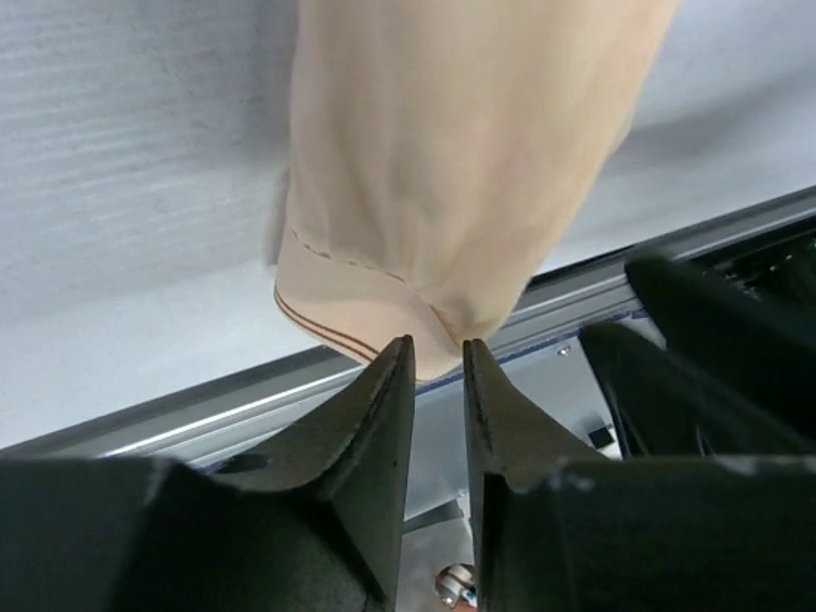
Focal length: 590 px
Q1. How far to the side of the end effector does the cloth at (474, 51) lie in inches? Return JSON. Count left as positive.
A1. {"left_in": -0.3}

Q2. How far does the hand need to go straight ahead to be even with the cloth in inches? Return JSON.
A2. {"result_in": 0.7}

